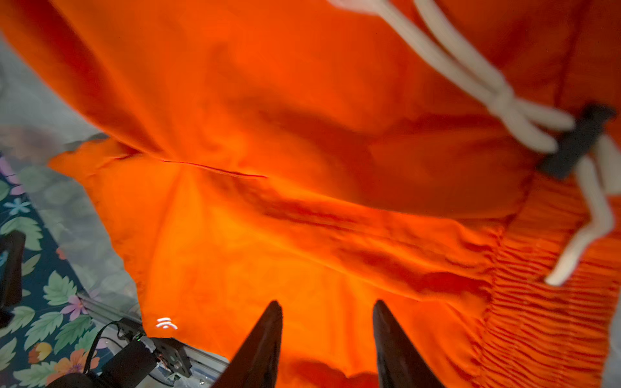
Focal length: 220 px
> Looking at a see-through print of this image from the printed side, is the drawstring @ 470,77 to the right or left of the small white logo @ 166,322?
Right.
> If the drawstring @ 470,77 and the small white logo @ 166,322 were towed in a line straight toward the camera, would the drawstring @ 470,77 be in front?
Yes.
> If I draw an arrow from the gripper to the ribbed waistband @ 537,302, does it point left or right?
Right.
> If the drawstring @ 470,77 were pulled directly toward the small white logo @ 166,322, would it move to the right or left in the image?
Left.
